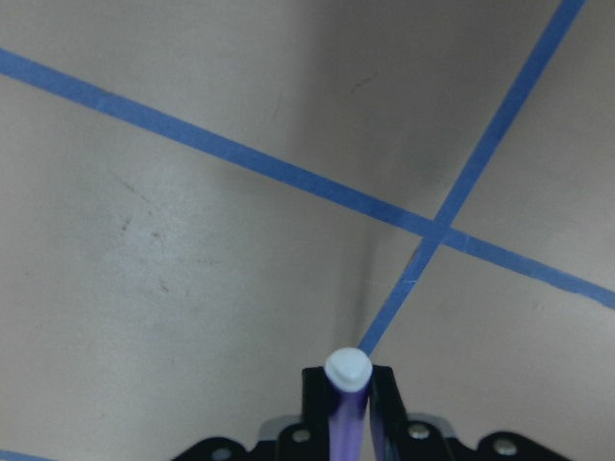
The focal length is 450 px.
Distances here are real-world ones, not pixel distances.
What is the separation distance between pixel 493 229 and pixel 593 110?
7.2 centimetres

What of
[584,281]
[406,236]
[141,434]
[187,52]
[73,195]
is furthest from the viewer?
[141,434]

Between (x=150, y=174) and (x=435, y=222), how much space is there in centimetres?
14.4

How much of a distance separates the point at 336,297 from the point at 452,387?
0.106m

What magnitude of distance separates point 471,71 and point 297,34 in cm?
7.9

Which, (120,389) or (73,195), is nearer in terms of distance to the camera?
(73,195)

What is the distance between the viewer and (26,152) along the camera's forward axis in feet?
0.672

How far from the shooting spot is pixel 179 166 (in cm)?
21.3

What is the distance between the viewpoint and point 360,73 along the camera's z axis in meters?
0.200

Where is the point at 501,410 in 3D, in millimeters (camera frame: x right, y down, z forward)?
(130, 121, 301)

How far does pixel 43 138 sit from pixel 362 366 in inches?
6.67

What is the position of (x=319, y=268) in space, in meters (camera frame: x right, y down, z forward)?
(0.006, 0.020, 0.242)

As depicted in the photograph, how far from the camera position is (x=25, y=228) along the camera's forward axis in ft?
0.723

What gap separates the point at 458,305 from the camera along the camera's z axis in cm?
26.0

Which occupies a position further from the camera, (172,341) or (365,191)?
(172,341)

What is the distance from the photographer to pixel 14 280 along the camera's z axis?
0.762ft

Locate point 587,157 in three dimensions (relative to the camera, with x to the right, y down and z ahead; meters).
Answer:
(0.140, -0.036, 0.225)

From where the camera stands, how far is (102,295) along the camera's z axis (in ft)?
0.787

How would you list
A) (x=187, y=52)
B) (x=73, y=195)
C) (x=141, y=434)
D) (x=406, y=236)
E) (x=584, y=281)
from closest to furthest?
(x=187, y=52), (x=73, y=195), (x=406, y=236), (x=584, y=281), (x=141, y=434)

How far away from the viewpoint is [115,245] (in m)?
0.228

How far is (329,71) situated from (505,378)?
8.69 inches

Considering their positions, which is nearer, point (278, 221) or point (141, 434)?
point (278, 221)

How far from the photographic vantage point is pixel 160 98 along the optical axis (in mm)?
199
